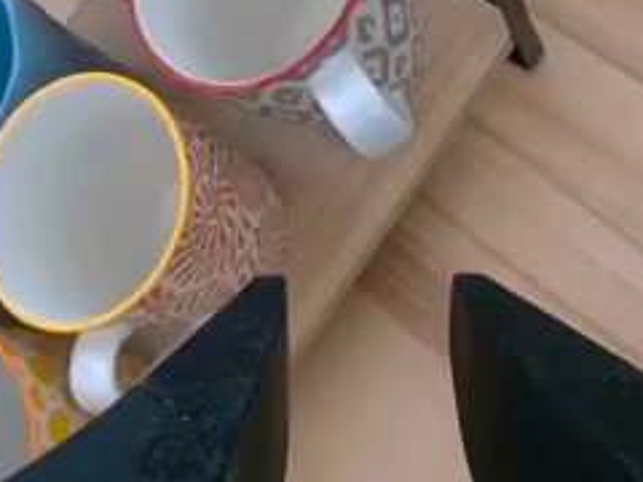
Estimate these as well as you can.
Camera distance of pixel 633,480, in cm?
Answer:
Approximately 6.3 cm.
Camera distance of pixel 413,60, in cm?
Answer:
Approximately 32.8 cm.
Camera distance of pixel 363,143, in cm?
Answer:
Approximately 26.8 cm.
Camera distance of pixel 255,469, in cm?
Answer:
Approximately 7.6 cm.
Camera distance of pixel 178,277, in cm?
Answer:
Approximately 28.0 cm.
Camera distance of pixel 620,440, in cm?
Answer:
Approximately 6.7 cm.
